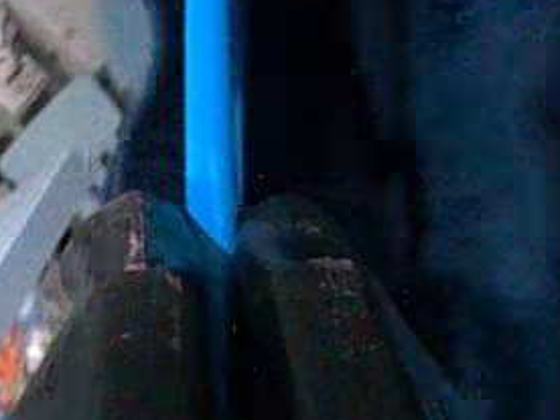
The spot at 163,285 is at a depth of 0.069 m.
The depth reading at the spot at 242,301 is 0.082 m.
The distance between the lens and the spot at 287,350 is 0.068 m.
